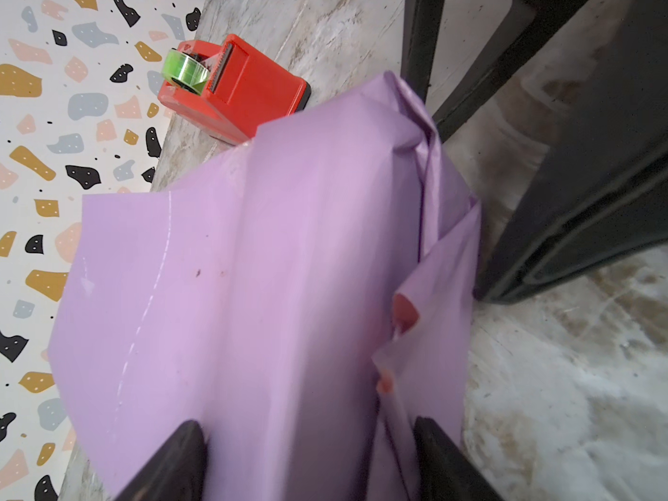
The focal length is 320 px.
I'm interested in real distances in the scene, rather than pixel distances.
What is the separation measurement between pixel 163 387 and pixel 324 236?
3.39 inches

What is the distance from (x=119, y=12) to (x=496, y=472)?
2.340ft

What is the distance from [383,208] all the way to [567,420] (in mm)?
87

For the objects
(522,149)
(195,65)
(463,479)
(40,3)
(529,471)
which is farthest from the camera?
(40,3)

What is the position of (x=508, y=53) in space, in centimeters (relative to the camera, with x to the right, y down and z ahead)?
(6.2, -6.6, 12.2)

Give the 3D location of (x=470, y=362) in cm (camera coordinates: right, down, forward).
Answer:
(5.2, 4.0, 12.4)

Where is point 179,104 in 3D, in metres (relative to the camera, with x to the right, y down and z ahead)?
(-0.134, -0.117, 0.270)

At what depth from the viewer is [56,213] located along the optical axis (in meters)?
0.425

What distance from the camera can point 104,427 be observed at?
124mm

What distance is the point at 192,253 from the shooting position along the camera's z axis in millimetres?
130

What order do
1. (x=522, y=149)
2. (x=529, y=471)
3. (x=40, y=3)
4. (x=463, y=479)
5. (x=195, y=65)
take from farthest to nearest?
(x=40, y=3)
(x=195, y=65)
(x=522, y=149)
(x=529, y=471)
(x=463, y=479)

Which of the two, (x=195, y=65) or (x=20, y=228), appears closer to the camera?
(x=195, y=65)

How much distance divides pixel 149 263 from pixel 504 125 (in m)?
0.170

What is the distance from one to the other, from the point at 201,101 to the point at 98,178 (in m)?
0.333

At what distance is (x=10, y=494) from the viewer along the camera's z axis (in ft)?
1.202

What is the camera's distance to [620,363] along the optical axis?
9.9 centimetres

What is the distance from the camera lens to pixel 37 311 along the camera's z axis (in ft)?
1.319

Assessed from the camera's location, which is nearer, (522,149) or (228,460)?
(228,460)

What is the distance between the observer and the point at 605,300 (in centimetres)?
10.6

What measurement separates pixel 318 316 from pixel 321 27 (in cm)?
27.4

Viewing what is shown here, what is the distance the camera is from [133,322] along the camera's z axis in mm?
135

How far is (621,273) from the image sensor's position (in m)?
0.105

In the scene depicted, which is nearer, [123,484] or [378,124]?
[378,124]
